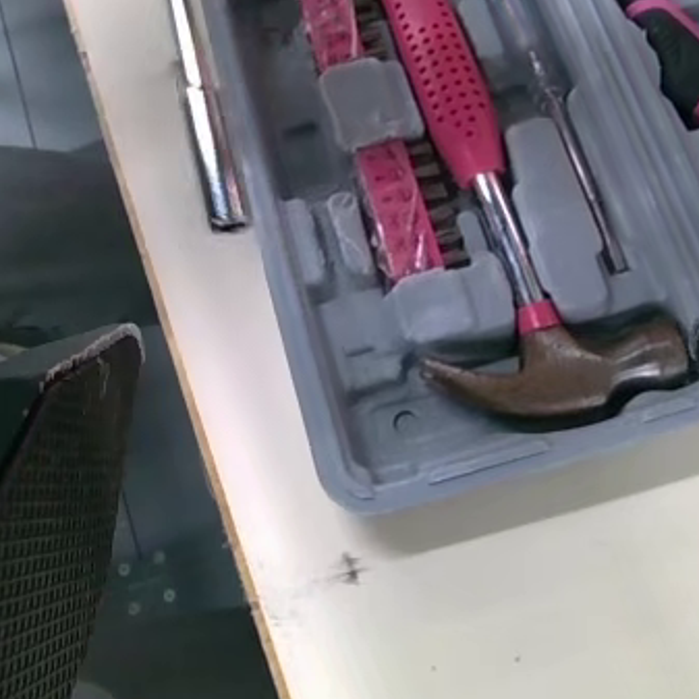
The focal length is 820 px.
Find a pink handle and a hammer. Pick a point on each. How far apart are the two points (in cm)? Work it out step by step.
Pink handle: at (438, 59), depth ≈ 26.7 cm
Hammer: at (567, 376), depth ≈ 23.0 cm
Gap across the image ≈ 10.5 cm
Depth gap = 26.7 − 23.0 = 3.7 cm
Distance = √(gap across the image² + depth gap²) = √(10.5² + 3.7²) = 11.1 cm
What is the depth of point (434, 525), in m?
0.23
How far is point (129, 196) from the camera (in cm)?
28.5
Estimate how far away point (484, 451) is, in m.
0.23
